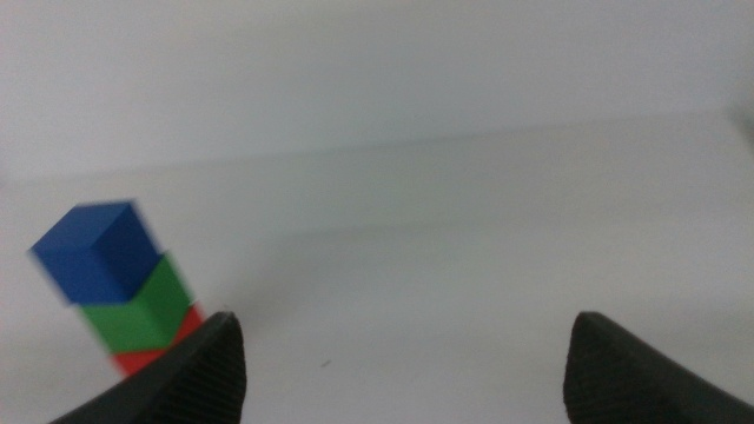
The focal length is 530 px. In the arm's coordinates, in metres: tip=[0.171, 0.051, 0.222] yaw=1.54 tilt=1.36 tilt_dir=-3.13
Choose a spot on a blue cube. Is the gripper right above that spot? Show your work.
Blue cube: at (96, 252)
Spot straight below the gripper: below the image
Error right in the image: about -0.202 m
Error up in the image: about 0.186 m
Image right, in the arm's axes = (cos(yaw), sin(yaw)) = (cos(1.54), sin(1.54)) = (0.031, 1.000)
Image up, in the arm's axes = (-sin(yaw), cos(yaw)) = (-1.000, 0.031)
Move = error right * image right + error up * image up = -0.202 * (0.031, 1.000) + 0.186 * (-1.000, 0.031) = (-0.192, -0.196) m
New position = tip + move = (0.171, 0.051) + (-0.192, -0.196) = (-0.021, -0.145) m
Length of the move = sqrt((-0.192)^2 + (-0.196)^2) = 0.274 m
Lined up (within 0.02 m)? 0.274 >= 0.02, so no
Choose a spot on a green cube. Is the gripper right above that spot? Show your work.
Green cube: at (137, 324)
Spot straight below the gripper: below the image
Error right in the image: about -0.206 m
Error up in the image: about 0.190 m
Image right, in the arm's axes = (cos(yaw), sin(yaw)) = (cos(1.54), sin(1.54)) = (0.031, 1.000)
Image up, in the arm's axes = (-sin(yaw), cos(yaw)) = (-1.000, 0.031)
Move = error right * image right + error up * image up = -0.206 * (0.031, 1.000) + 0.190 * (-1.000, 0.031) = (-0.196, -0.200) m
New position = tip + move = (0.171, 0.051) + (-0.196, -0.200) = (-0.025, -0.149) m
Length of the move = sqrt((-0.196)^2 + (-0.200)^2) = 0.280 m
Lined up (within 0.02 m)? 0.280 >= 0.02, so no
